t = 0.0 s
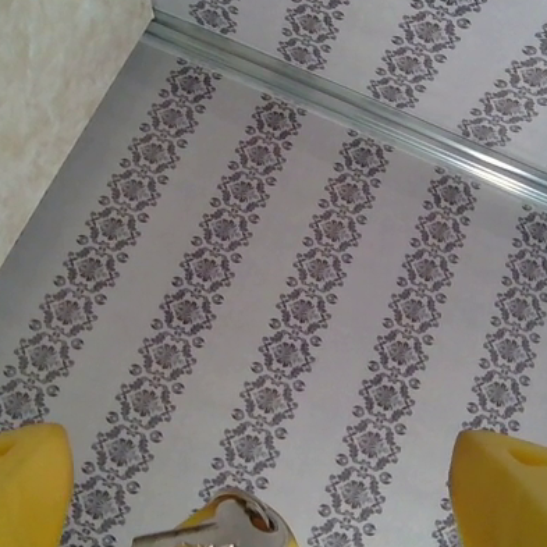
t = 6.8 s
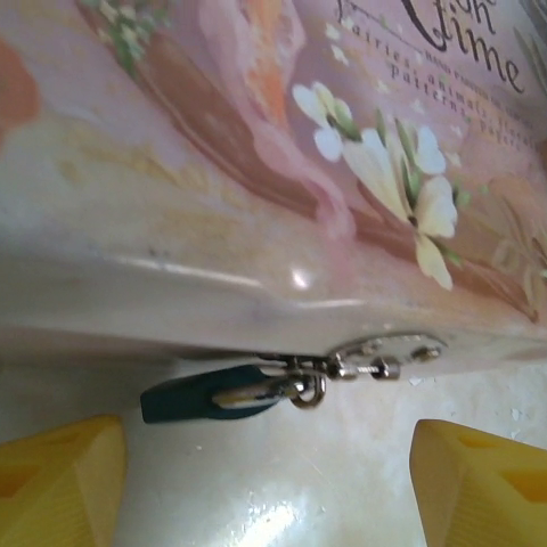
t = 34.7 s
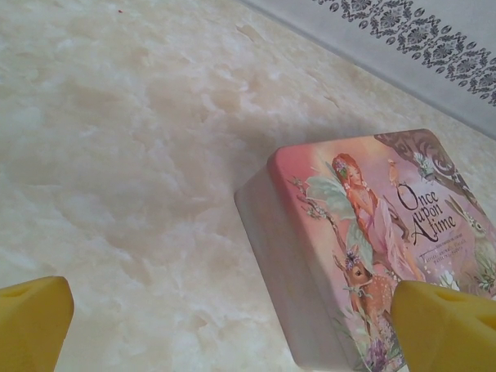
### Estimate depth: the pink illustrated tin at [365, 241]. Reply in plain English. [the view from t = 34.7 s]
Seen from the camera, the pink illustrated tin at [365, 241] lies at a depth of 0.255 meters.

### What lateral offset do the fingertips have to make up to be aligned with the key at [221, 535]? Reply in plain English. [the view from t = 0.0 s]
The side-to-side move that centers the gripper on the key at [221, 535] is 0.007 meters left.

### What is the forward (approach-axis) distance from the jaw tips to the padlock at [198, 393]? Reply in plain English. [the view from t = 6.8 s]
The approach-axis offset between the TCP and the padlock at [198, 393] is 0.007 meters.

